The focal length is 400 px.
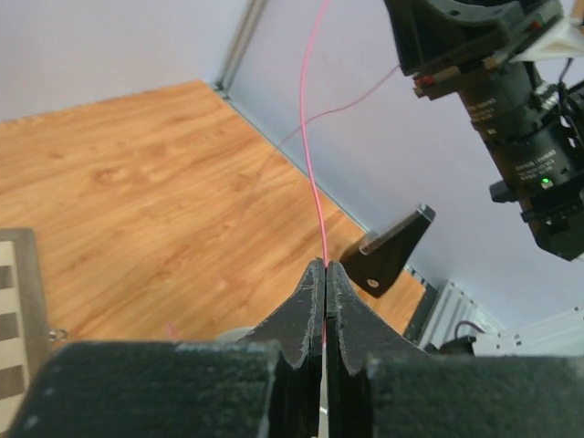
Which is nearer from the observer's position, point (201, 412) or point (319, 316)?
point (201, 412)

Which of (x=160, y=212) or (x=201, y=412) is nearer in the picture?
(x=201, y=412)

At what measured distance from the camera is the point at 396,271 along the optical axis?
0.71 meters

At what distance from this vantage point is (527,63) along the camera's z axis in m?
0.27

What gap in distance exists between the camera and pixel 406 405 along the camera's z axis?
3.1 cm

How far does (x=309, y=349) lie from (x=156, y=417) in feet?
0.14

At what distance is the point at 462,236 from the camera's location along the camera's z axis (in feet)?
2.76

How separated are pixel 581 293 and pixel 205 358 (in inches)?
37.23

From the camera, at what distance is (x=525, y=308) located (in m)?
0.83

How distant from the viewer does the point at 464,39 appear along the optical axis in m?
0.26

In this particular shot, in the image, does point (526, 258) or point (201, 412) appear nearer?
point (201, 412)

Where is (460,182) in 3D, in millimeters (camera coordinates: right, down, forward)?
(351, -75, 793)

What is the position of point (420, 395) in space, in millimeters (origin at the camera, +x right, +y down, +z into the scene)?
(11, 15, 31)

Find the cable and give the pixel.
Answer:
[308, 164]

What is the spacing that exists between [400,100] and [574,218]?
0.55 metres

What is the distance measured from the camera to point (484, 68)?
25.8 centimetres

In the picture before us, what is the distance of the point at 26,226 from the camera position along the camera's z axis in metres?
0.55

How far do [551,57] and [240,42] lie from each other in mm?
797
